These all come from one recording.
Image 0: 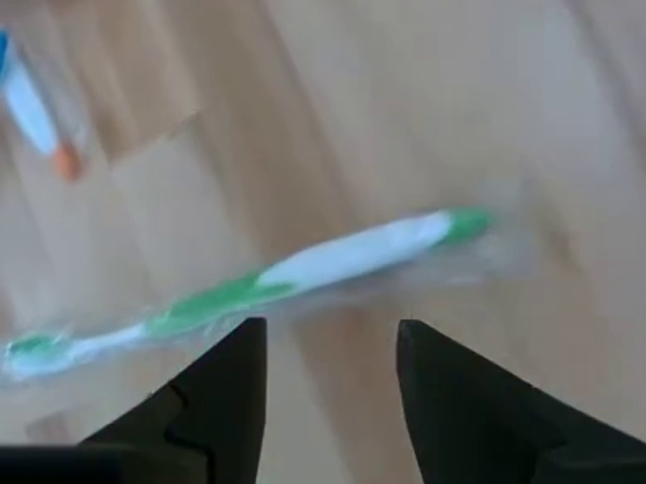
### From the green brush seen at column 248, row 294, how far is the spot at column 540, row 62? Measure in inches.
4.3

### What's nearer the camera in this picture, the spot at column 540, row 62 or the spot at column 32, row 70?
spot at column 540, row 62

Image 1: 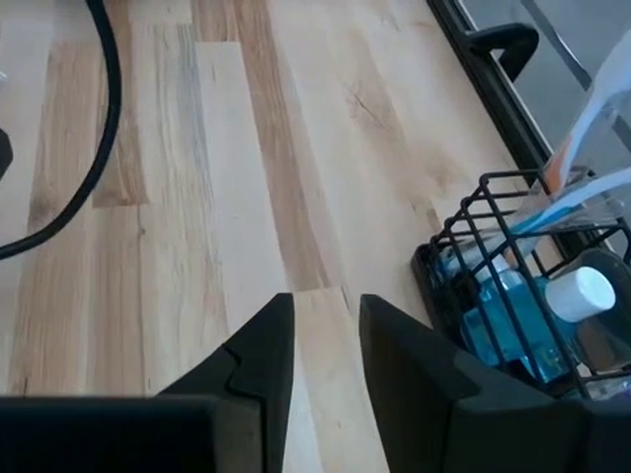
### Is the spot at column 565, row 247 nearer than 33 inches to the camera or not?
Yep

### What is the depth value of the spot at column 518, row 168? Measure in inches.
15.5

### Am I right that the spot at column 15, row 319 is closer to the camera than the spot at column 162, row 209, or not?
Yep

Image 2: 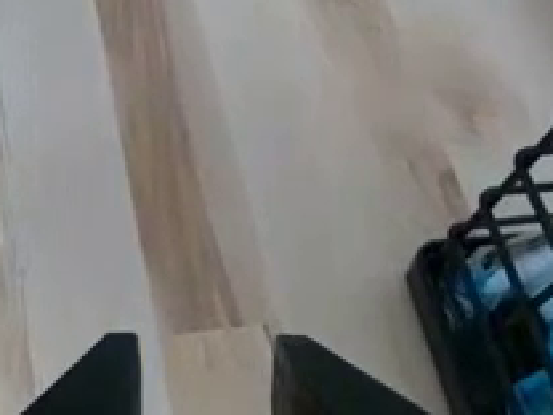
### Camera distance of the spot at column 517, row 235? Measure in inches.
11.3

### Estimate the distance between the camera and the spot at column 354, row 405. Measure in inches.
3.4

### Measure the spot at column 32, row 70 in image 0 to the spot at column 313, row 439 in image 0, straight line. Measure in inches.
7.0

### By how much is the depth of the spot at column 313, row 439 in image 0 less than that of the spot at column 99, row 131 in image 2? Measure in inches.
6.1

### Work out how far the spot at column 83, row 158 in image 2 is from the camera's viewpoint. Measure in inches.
12.7

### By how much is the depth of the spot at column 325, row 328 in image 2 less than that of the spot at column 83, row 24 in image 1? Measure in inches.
3.3

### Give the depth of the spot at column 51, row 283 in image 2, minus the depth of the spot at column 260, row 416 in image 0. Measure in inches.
8.0

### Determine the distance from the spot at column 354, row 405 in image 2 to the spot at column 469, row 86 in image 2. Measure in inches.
12.7

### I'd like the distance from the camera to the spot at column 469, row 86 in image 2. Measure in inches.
15.4

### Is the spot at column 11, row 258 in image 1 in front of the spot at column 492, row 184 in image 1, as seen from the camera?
Yep

